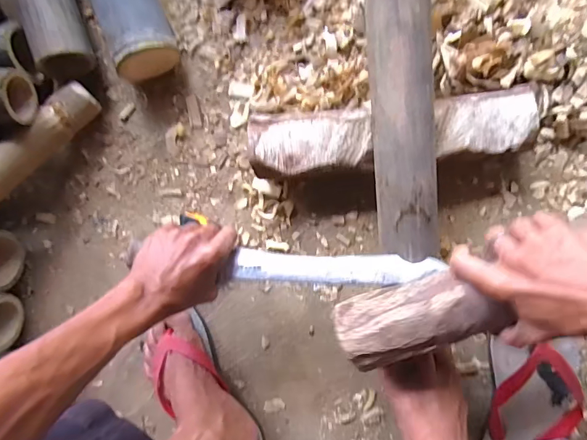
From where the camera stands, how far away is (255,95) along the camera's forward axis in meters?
0.54

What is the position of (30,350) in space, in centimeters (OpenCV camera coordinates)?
(-18.3, 9.1, 29.7)

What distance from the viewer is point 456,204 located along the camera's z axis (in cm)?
50.8

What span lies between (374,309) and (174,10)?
0.44 meters

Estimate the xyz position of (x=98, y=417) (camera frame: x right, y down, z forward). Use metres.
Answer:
(-0.194, 0.197, 0.426)

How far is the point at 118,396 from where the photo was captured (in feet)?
1.86

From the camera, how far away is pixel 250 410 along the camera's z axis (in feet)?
1.79

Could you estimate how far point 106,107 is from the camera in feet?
1.86

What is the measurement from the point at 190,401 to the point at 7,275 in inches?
11.91

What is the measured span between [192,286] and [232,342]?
175 mm

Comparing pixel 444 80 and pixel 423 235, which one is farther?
pixel 444 80

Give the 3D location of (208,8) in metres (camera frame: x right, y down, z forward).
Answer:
(-0.108, -0.268, 0.541)

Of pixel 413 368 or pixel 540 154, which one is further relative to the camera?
pixel 540 154

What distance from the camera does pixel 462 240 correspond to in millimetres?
506

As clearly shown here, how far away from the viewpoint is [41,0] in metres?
0.50

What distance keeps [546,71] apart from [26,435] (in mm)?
563

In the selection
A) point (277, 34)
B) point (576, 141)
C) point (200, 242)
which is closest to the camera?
point (200, 242)

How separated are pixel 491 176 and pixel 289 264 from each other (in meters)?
0.26

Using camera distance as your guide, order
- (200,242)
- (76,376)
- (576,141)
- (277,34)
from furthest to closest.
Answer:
(277,34) > (576,141) > (200,242) > (76,376)

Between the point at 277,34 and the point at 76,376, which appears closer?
the point at 76,376

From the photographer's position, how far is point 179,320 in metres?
0.54

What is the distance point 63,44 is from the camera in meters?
0.51

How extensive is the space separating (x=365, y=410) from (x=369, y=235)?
214 mm
